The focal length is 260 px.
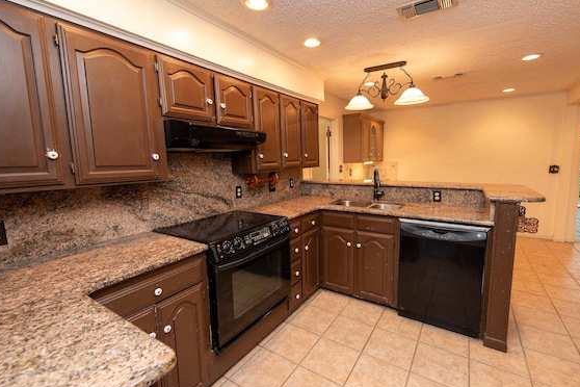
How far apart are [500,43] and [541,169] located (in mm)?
3098

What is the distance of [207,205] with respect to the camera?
2326mm

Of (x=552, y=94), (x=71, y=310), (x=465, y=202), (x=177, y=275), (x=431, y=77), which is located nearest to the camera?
(x=71, y=310)

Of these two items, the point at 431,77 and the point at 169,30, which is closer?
the point at 169,30

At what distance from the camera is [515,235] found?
1.77 metres

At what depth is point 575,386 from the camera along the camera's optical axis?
5.06ft

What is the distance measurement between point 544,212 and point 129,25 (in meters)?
5.83

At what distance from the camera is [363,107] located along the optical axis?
2476 mm

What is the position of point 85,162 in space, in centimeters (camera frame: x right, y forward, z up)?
(-103, 139, 16)

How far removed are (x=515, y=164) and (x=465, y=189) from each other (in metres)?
2.89

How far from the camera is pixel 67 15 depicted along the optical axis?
4.28 feet

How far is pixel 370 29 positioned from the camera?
1.98 metres

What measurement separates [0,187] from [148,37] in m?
1.04

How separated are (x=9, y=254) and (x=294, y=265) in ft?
5.88

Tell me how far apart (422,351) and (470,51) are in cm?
265

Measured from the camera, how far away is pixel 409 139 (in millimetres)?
5149

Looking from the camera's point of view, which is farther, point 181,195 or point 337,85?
point 337,85

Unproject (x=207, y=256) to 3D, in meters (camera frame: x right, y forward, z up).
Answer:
(-0.48, 1.61, -0.37)

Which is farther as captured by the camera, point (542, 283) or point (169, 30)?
point (542, 283)

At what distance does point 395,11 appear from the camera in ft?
5.71

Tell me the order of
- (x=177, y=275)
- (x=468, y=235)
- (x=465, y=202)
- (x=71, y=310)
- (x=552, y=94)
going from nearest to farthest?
1. (x=71, y=310)
2. (x=177, y=275)
3. (x=468, y=235)
4. (x=465, y=202)
5. (x=552, y=94)

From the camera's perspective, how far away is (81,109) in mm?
1363

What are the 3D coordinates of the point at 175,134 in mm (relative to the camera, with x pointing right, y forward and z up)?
(-696, 1652, 361)
